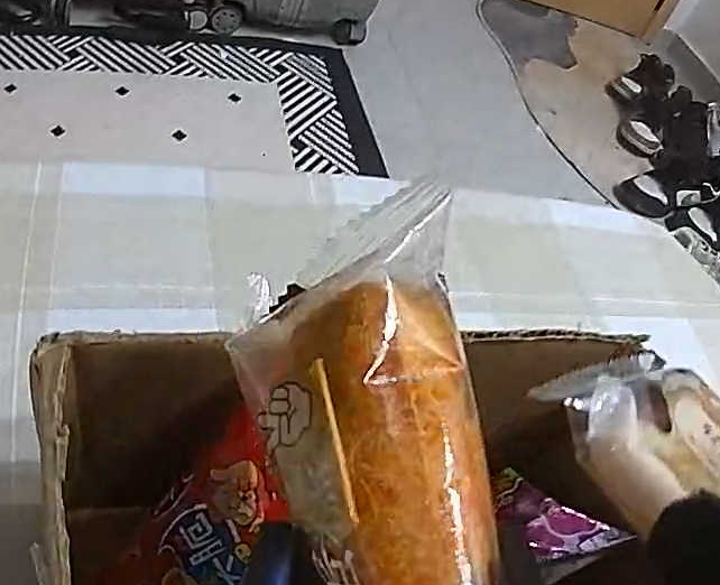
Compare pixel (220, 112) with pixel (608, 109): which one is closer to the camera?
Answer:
Pixel (220, 112)
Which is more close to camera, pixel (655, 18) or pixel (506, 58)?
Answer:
Pixel (506, 58)
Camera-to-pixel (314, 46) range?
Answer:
1.57 m
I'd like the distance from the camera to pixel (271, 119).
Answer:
1.33 m
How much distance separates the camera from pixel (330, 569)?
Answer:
0.11 m
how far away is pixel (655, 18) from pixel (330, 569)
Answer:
2.86 m
